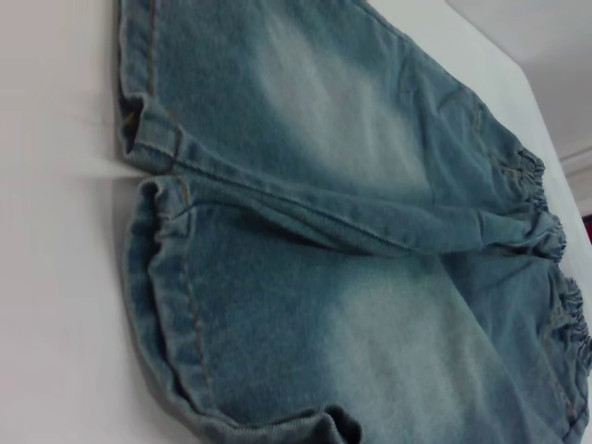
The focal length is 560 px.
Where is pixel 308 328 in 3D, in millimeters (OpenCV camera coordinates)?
(8, 45, 244)

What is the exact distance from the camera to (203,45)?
263 millimetres

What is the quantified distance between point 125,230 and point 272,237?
0.07 meters

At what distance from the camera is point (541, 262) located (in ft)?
1.58

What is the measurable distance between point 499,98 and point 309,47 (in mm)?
415

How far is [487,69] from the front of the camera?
67.9cm

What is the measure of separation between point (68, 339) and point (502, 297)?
1.068 feet

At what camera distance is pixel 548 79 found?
922mm

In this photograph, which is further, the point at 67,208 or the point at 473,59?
the point at 473,59

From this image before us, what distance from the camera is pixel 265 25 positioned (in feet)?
1.02

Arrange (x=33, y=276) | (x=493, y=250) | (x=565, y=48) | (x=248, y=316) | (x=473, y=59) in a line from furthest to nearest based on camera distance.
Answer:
1. (x=565, y=48)
2. (x=473, y=59)
3. (x=493, y=250)
4. (x=248, y=316)
5. (x=33, y=276)

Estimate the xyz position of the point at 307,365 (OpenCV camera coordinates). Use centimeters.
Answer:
(0.7, 5.9, 23.5)

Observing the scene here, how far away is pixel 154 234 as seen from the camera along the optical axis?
19.2cm

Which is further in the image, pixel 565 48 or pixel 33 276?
pixel 565 48

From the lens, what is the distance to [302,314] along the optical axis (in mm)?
244

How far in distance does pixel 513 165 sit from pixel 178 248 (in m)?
0.45

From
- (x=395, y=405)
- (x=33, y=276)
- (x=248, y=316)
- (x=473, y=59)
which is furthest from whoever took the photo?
(x=473, y=59)

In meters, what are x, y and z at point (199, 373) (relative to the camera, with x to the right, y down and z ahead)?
(-0.031, 0.051, 0.192)

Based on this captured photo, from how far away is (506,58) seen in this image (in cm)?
77.8

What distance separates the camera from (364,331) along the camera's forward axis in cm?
27.6

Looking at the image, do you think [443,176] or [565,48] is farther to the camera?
[565,48]

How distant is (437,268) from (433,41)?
29.0cm

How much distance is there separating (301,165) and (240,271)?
8.8 centimetres
